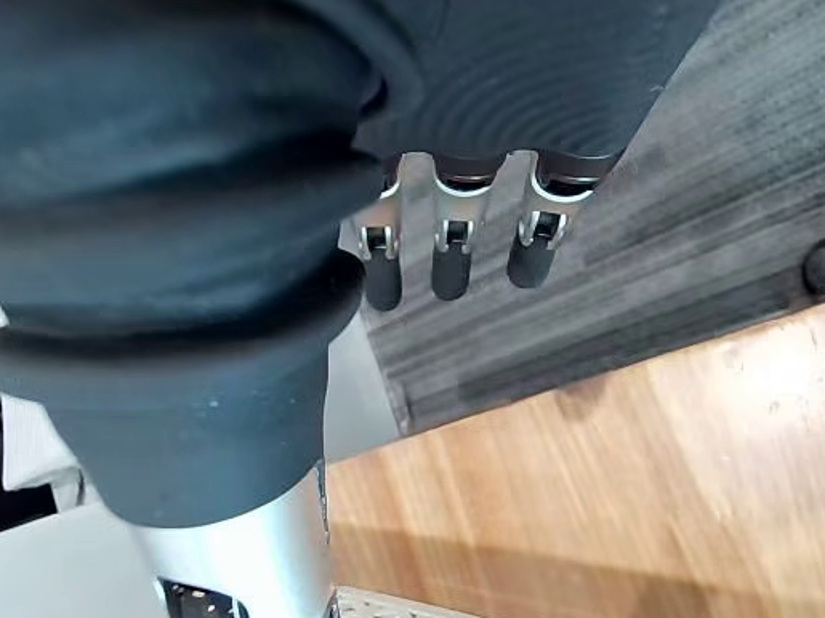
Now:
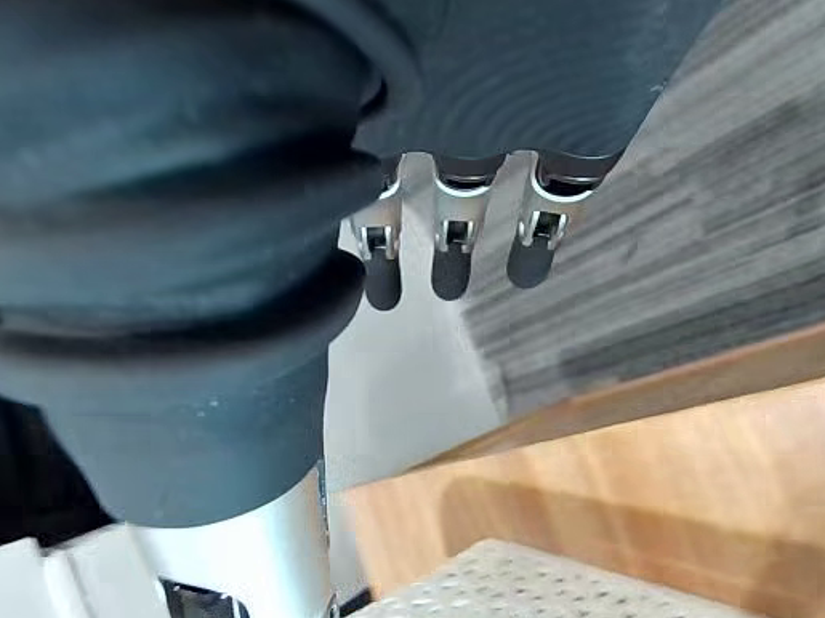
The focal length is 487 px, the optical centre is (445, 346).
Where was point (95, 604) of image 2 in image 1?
out of view
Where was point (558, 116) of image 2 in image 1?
on the gripper
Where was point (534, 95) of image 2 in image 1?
on the gripper
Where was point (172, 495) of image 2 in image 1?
on the gripper
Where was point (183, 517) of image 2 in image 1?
on the gripper
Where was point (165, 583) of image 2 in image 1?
on the gripper
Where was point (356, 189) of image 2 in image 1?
on the gripper
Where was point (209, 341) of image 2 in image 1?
on the gripper
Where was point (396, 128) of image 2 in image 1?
on the gripper
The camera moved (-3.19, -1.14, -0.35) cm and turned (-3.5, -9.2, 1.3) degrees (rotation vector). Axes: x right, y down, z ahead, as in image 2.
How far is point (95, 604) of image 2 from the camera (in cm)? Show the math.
Match in image 1: out of view, so can't triangulate
Depth: about 37.6 cm
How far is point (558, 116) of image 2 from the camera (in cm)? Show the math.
Match in image 1: it moves with the camera, so can't triangulate
Depth: about 7.8 cm
